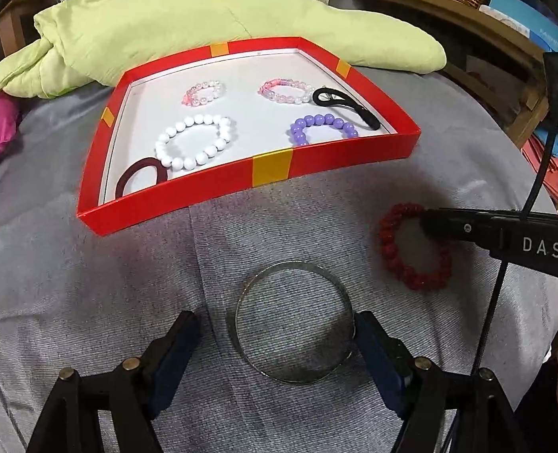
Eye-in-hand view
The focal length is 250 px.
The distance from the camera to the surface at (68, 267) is 4.8 in.
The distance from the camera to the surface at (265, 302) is 4.7 in.
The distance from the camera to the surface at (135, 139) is 7.7 in.
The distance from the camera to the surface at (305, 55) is 11.7 in.
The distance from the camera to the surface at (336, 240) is 5.5 in.
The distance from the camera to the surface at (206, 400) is 3.5 in.
